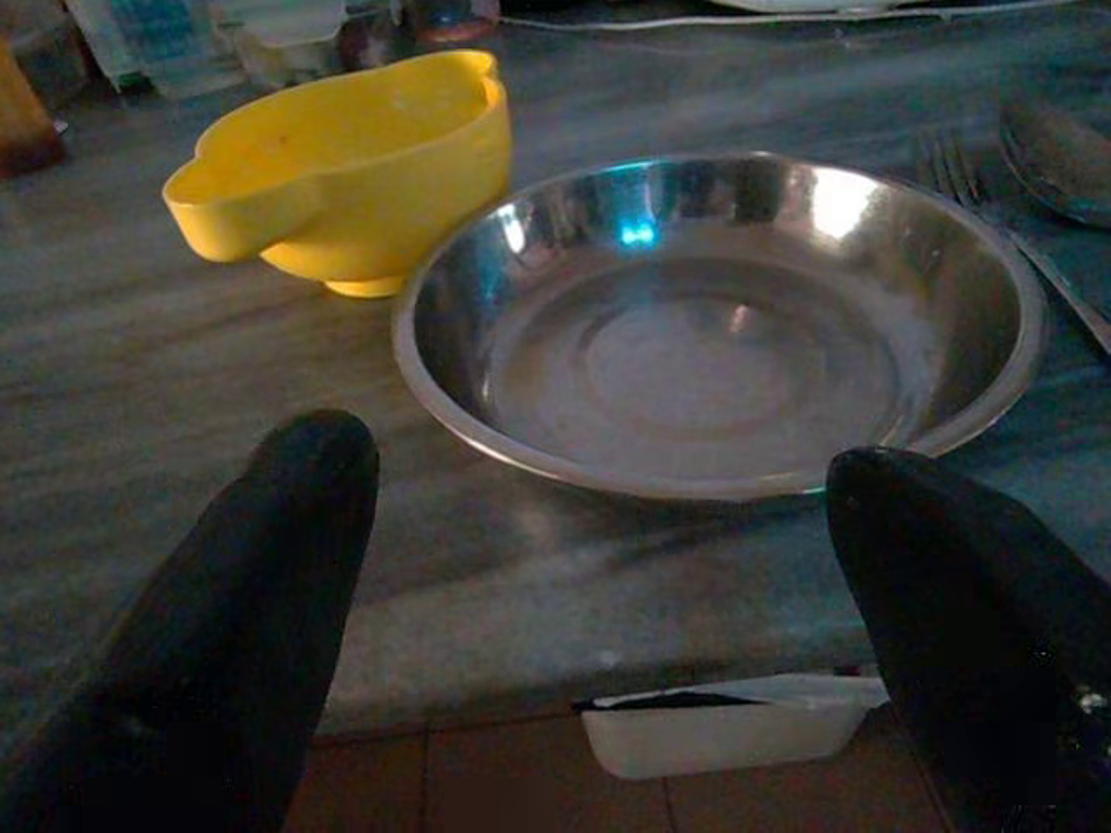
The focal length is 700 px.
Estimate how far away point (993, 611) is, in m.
0.066
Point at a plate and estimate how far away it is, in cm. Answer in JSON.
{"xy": [710, 330], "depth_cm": 21.2}
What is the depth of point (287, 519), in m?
0.071
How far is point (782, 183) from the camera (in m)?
0.225
